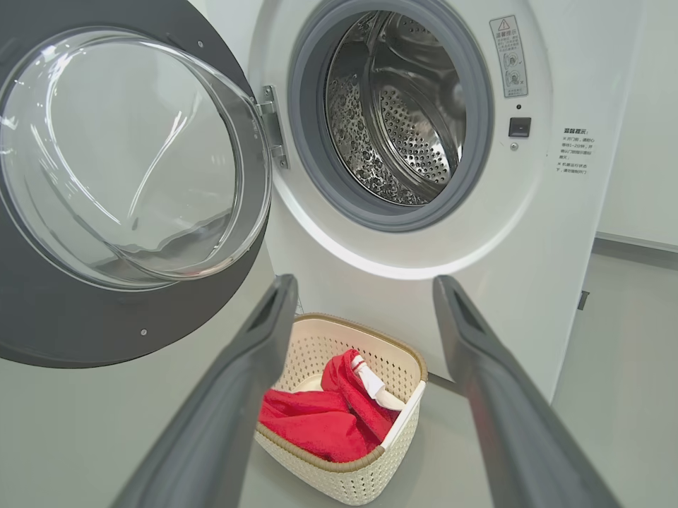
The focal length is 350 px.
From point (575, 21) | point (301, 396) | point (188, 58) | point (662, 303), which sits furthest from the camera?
point (662, 303)

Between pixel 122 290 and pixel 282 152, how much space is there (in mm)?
353

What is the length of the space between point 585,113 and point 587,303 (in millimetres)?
625

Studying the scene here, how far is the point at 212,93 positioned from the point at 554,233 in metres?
0.48

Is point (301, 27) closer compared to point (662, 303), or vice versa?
point (301, 27)

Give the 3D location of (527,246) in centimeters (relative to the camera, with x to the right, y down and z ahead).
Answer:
(23.9, -1.0, 43.4)

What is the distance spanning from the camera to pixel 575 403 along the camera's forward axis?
572 millimetres

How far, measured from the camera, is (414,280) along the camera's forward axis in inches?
22.14

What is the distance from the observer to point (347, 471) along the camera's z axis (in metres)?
0.41

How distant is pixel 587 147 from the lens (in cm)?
35.7

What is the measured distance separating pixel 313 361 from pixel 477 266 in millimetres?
362

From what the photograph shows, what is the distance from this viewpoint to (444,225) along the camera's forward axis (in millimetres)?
513

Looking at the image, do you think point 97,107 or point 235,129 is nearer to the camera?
point 97,107

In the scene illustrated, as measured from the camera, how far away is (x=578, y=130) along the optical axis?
357 mm

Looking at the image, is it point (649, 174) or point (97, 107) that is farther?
point (649, 174)

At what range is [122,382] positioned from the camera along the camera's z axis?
0.78m

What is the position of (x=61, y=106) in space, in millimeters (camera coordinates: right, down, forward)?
(-271, -143, 349)

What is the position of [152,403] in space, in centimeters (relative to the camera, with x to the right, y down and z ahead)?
(-38.7, 31.0, 70.4)

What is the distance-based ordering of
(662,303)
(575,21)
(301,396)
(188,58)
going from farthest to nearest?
(662,303) → (301,396) → (188,58) → (575,21)

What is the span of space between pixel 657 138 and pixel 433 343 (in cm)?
77.0

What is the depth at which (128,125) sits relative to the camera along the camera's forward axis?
0.41 metres

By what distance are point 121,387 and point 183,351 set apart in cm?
14.6

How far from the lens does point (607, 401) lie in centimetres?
56.5
